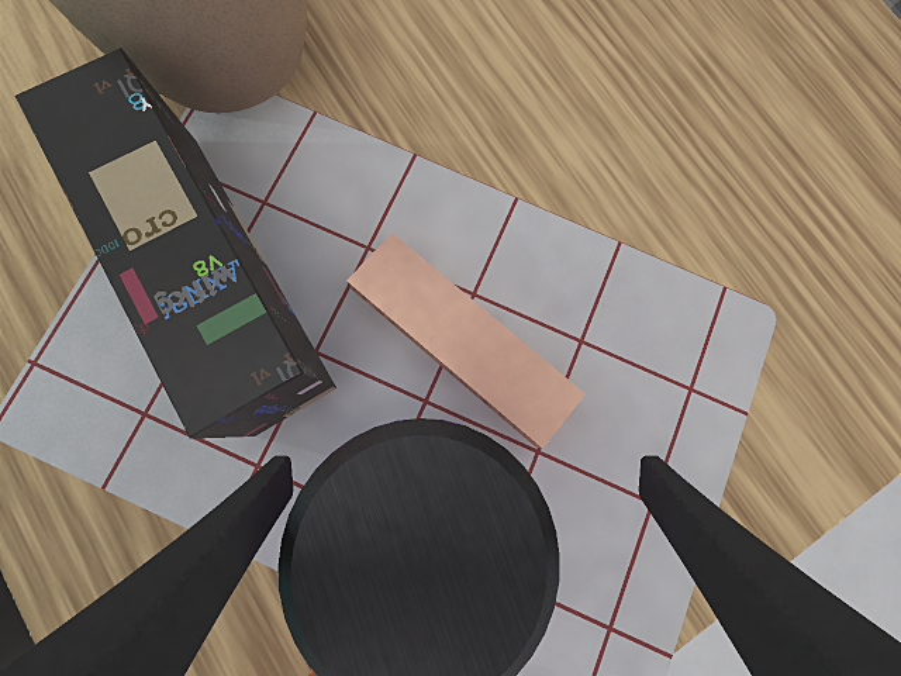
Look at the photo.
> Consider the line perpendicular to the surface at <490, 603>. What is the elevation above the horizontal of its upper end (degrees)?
90°
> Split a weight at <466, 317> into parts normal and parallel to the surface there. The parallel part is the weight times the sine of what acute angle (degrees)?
0°
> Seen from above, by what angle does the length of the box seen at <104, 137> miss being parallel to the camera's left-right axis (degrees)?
59°
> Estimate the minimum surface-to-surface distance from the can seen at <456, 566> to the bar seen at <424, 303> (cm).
1.9 cm
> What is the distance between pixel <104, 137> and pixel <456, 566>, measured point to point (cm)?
20.2 cm
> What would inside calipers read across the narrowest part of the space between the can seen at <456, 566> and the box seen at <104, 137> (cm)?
3.3 cm
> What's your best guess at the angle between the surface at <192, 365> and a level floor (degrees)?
0°
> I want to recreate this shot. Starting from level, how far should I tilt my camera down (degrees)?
79°
